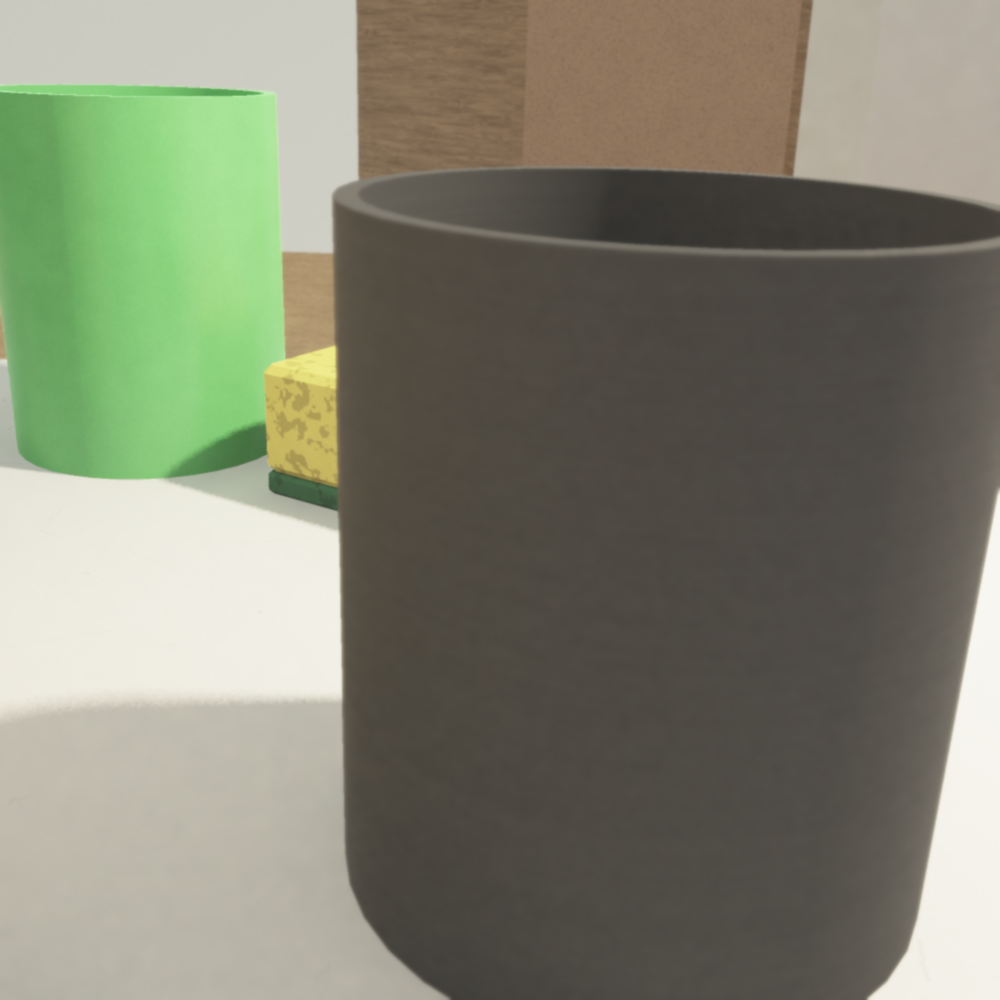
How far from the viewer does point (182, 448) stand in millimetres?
322

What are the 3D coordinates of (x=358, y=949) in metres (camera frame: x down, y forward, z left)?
(0.059, 0.157, 0.019)

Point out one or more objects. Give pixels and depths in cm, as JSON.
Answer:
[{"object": "mug", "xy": [656, 570], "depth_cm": 11.9}]

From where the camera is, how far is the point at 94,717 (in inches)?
8.21

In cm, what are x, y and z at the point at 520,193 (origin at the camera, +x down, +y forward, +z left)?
(-4.7, 18.1, -0.3)

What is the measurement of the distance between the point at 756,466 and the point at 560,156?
127.9cm

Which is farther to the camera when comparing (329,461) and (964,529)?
(329,461)

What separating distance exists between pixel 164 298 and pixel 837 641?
0.229 metres

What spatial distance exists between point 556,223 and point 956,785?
0.113 meters

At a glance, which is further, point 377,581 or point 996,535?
point 996,535

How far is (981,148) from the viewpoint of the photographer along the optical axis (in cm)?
202.0

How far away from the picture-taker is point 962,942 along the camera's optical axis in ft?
0.531

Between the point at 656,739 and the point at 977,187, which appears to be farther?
the point at 977,187

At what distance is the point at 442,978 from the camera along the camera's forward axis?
5.87 inches

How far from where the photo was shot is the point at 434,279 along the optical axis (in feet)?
0.393

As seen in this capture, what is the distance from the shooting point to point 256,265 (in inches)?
12.74

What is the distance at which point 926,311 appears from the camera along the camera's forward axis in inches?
4.50

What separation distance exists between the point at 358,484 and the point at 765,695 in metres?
0.052
